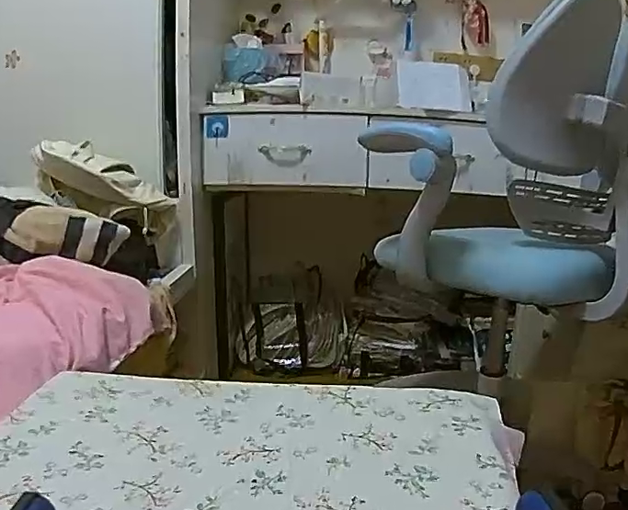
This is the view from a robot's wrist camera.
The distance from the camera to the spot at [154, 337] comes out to 39.4 inches.
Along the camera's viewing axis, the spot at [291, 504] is 16.6 inches out.
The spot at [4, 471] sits 16.9 inches from the camera.
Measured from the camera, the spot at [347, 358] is 67.2 inches away.
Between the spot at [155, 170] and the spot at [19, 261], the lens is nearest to the spot at [19, 261].
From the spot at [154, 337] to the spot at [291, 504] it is 25.4 inches.
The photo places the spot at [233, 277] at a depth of 68.5 inches.
